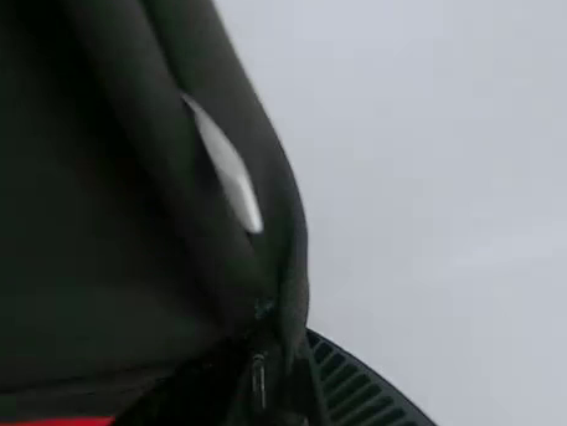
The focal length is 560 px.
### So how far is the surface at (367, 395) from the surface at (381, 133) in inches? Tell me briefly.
Around 17.7 inches.

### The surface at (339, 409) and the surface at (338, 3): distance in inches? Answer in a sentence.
That's roughly 17.6 inches.

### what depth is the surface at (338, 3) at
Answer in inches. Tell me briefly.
Around 19.3 inches.

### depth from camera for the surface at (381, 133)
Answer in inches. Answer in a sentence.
Its depth is about 20.9 inches.

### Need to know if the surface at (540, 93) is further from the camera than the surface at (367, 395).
Yep

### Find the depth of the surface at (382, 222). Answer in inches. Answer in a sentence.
The surface at (382, 222) sits about 22.3 inches away.

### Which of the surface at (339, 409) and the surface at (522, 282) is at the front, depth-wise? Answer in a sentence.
The surface at (339, 409) is nearer.

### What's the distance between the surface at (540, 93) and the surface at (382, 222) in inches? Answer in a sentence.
I'd say 7.4 inches.

